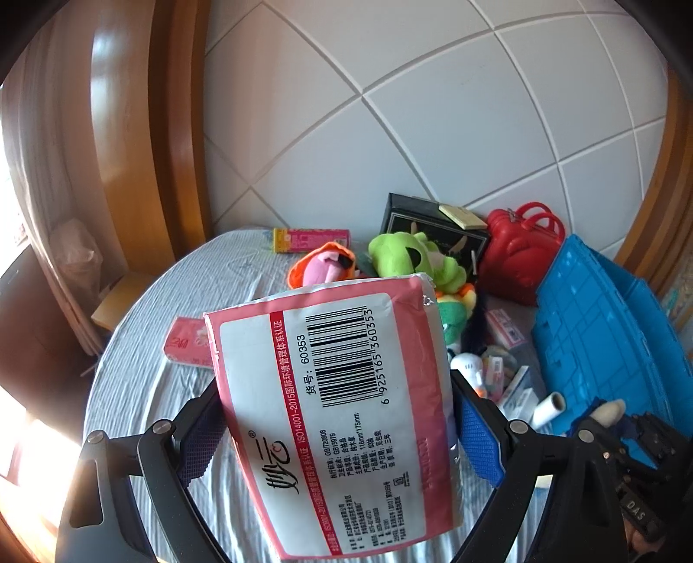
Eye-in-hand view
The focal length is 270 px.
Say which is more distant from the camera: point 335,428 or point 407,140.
Point 407,140 is more distant.
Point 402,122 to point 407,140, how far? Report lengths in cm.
About 5.3 cm.
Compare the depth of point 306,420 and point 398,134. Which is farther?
The farther one is point 398,134.
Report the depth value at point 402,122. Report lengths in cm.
That's 57.0 cm.
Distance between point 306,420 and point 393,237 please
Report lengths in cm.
They're about 44.3 cm apart.
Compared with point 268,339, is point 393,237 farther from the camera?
Yes.
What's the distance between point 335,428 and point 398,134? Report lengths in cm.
About 70.7 cm, straight-line.
